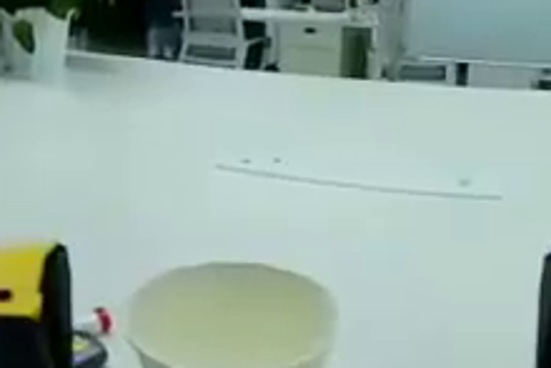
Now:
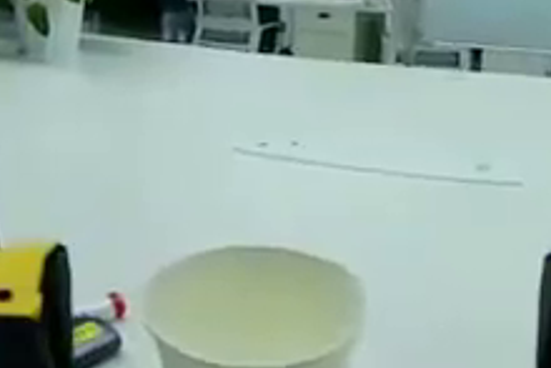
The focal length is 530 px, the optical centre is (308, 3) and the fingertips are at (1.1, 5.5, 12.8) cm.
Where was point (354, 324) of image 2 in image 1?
[326, 336]
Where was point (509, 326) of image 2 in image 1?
[490, 338]
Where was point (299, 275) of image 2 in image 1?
[277, 290]
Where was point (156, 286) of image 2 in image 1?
[139, 301]
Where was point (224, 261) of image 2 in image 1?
[204, 276]
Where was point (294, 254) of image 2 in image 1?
[271, 269]
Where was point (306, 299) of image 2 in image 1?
[284, 312]
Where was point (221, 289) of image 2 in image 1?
[202, 303]
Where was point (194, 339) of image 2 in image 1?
[175, 351]
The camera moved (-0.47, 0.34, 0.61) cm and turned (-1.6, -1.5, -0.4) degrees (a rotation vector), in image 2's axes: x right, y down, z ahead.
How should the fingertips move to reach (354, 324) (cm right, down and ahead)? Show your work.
Same point in image 1: (326, 336)
Lens distortion: too large to triangulate
Depth by eye ≈ 14.3 cm
Right of the camera ≈ 1.4 cm
Down from the camera ≈ 10.0 cm
Offset = (right, down, depth) - fingertips = (1.4, 10.0, 14.3) - (1.1, 5.5, 12.8) = (0.3, 4.5, 1.5) cm
Between the fingers? no
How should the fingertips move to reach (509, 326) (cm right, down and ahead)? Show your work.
Same point in image 1: (490, 338)
Lens distortion: too large to triangulate
Depth by eye ≈ 24.0 cm
Right of the camera ≈ 11.3 cm
Down from the camera ≈ 18.1 cm
Offset = (right, down, depth) - fingertips = (11.3, 18.1, 24.0) - (1.1, 5.5, 12.8) = (10.2, 12.6, 11.2) cm
Between the fingers? no
